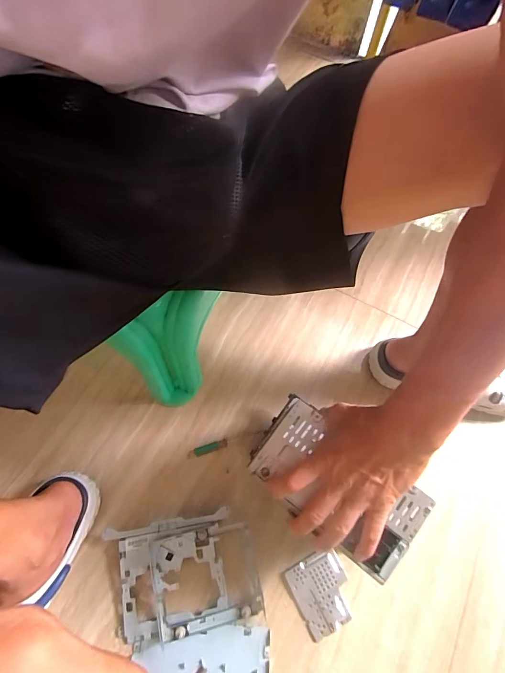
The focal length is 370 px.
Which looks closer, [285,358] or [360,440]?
[360,440]

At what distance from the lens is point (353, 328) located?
68.3 centimetres

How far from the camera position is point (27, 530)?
0.405m

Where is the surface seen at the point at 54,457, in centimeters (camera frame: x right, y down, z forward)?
(-30.2, 18.5, 56.3)

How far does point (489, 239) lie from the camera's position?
0.249 metres

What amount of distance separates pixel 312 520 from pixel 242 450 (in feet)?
0.773

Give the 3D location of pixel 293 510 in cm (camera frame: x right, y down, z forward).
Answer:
(4.4, 18.8, 39.9)

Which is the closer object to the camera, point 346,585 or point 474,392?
point 474,392

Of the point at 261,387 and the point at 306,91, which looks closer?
the point at 306,91

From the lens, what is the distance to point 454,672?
0.477m

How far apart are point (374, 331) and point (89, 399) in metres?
0.516

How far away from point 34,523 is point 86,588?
6.10 inches

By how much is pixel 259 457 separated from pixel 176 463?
0.213 metres

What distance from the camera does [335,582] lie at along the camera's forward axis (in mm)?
510

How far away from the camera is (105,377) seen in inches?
25.14

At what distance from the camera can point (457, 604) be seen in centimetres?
50.7

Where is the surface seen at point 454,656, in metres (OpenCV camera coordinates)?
(0.264, 0.421, 0.484)

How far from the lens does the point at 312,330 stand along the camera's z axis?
2.233 feet

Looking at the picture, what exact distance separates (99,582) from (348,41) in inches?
52.25

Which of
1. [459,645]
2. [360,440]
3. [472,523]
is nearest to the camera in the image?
[360,440]

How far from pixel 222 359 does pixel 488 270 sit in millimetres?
453

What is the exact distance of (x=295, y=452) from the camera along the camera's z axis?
1.318 ft

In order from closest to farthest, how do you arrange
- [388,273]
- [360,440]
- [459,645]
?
[360,440] < [459,645] < [388,273]
